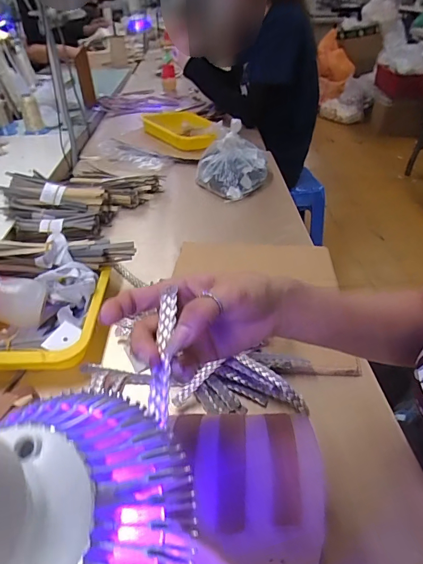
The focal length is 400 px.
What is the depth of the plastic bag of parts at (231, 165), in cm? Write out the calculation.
Edges: (241, 124), (195, 180)
Actual size ≈ 15.9 cm
Size in the image = √((241 − 195)² + (180 − 124)²) = 72 px
Depth = focal length × actual size / size in the image = 400 × 15.9 / 72 = 88.3 cm
